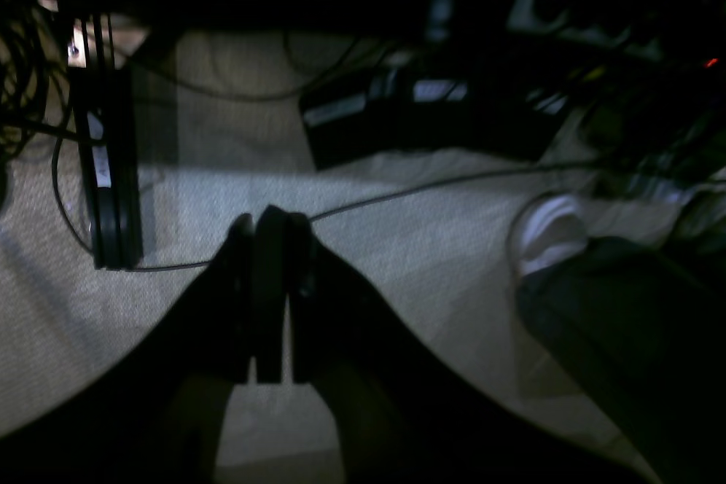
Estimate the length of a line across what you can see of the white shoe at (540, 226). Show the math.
Actual span ~ 10.7 cm
Edge pixels: (529, 202), (558, 262)
Span in pixels = sqrt((558 - 529)**2 + (262 - 202)**2) = 67 px
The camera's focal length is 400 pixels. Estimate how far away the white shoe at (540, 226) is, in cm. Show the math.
Distance from the camera = focal length * actual span / span in pixels = 400 * 10.7 / 67 = 63.9 cm
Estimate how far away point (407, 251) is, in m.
0.651
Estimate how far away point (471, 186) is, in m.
0.610
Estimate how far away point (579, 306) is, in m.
0.577
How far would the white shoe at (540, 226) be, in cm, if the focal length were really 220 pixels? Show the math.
Distance from the camera = focal length * actual span / span in pixels = 220 * 10.7 / 67 = 35.1 cm
